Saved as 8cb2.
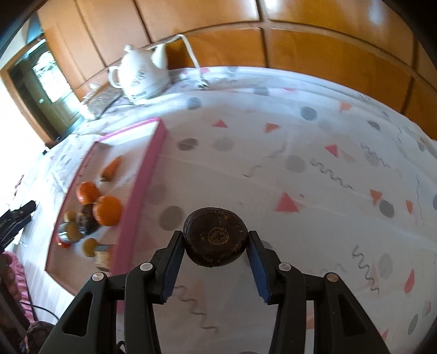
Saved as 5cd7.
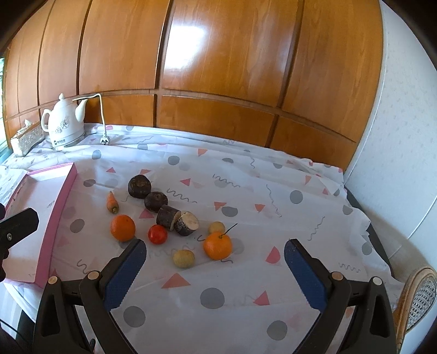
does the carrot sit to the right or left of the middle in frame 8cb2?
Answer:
left
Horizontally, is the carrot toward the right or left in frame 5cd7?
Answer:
left
